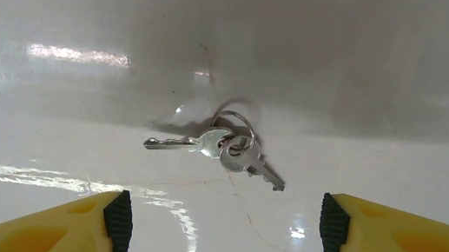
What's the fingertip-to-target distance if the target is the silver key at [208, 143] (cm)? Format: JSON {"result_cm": 2.7}
